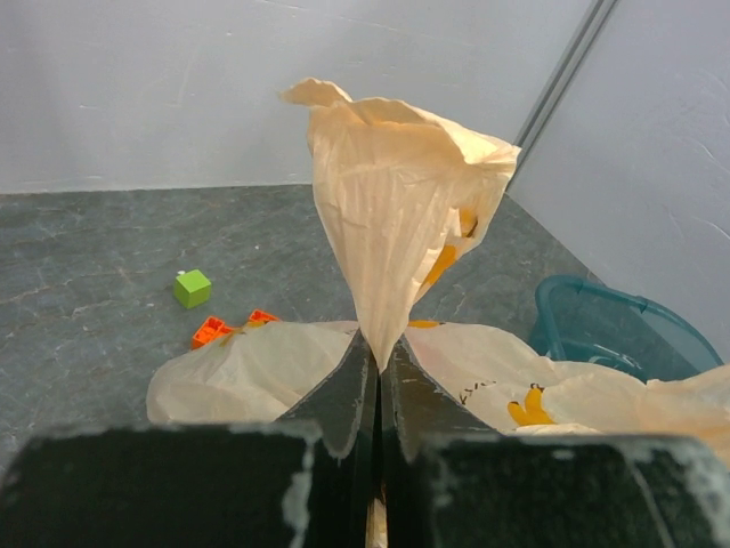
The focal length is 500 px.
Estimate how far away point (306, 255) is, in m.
0.61
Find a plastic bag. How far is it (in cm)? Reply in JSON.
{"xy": [411, 174], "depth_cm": 10.1}
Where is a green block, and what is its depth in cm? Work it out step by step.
Pixel: (193, 285)
Opposite edges: (174, 295), (208, 282)
Size in pixels = sqrt((208 - 174)^2 + (295 - 282)^2) = 36 px
Real size: about 3.5 cm
Depth = focal length * real size / size in pixels = 500 * 3.5 / 36 = 48.6 cm
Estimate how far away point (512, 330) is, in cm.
64.0
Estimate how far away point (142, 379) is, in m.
0.41
